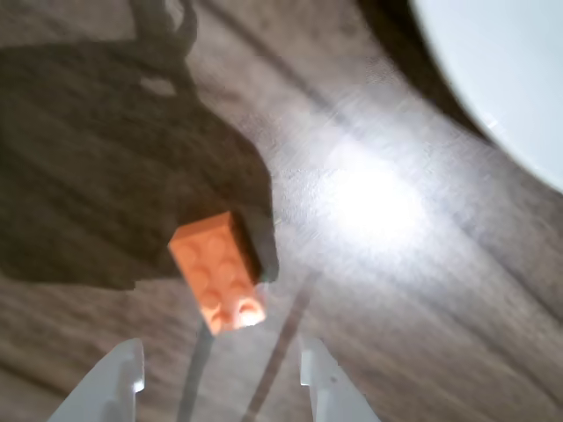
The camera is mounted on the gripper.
Say the depth of the lego block seen at (217, 272).
(1) 14cm
(2) 23cm
(3) 9cm
Answer: (3) 9cm
depth of the wooden table seen at (413, 291) relative to the spot at pixel (441, 112), how much more
Answer: 2cm.
How far does the spot at pixel (25, 53) lie from the point of view of this shot?
(1) 7cm
(2) 5cm
Answer: (1) 7cm
How far from the camera would you say the spot at pixel (140, 98) is?
(1) 5cm
(2) 3cm
(3) 8cm
(4) 13cm
Answer: (3) 8cm
Find the difference in distance from the camera, the spot at pixel (212, 388) versus the spot at pixel (193, 267).
(1) 2cm
(2) 1cm
(3) 3cm
(4) 7cm
Answer: (3) 3cm
